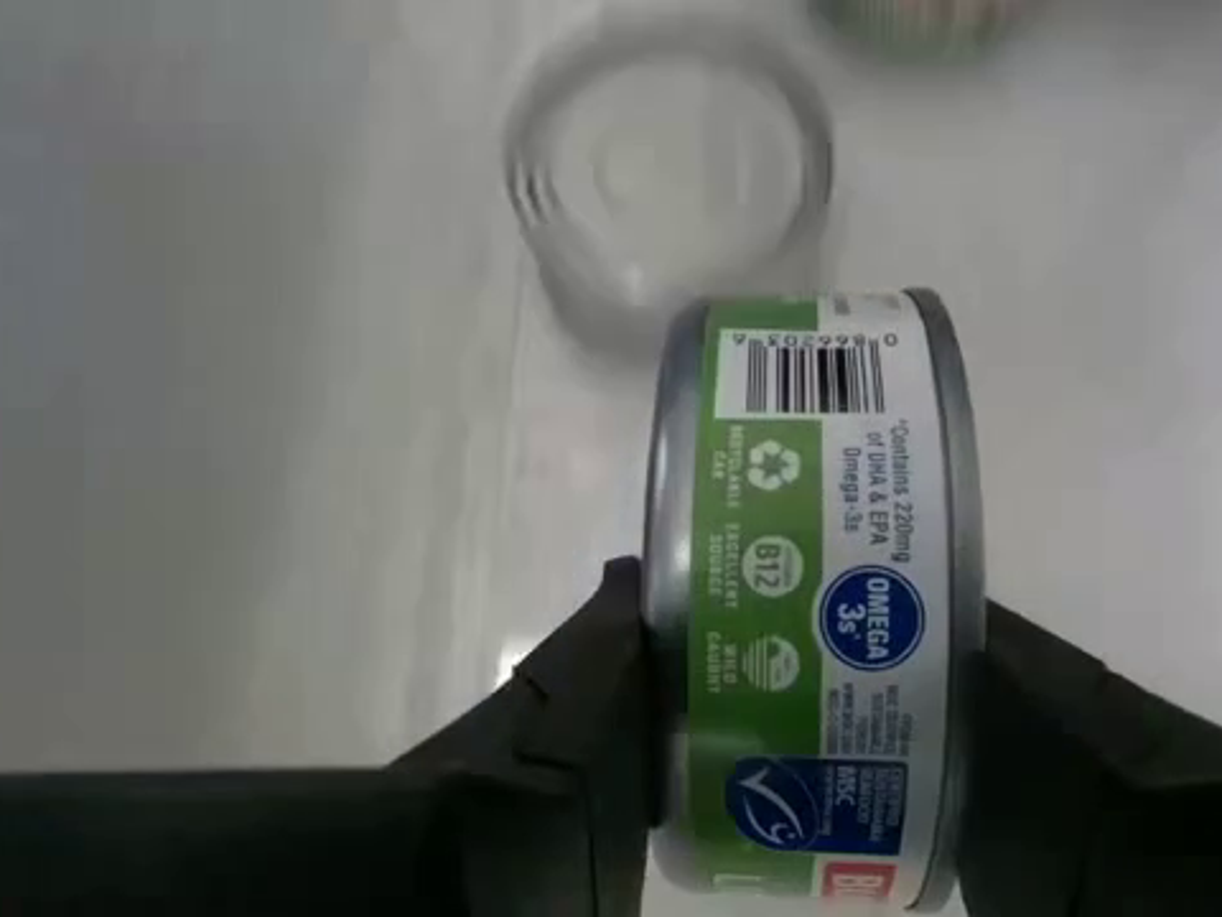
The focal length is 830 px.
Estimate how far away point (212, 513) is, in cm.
21.6
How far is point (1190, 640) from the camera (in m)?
0.211
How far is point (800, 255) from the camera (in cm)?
24.0
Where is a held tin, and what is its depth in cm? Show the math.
Position in the image: (821, 612)
Opposite edges: (645, 599), (983, 599)
Size in pixels = 983 − 645 = 338 px
Physical size ≈ 3.3 cm
Depth = focal length × physical size ÷ size in pixels = 830 × 3.3 ÷ 338 = 8.1 cm
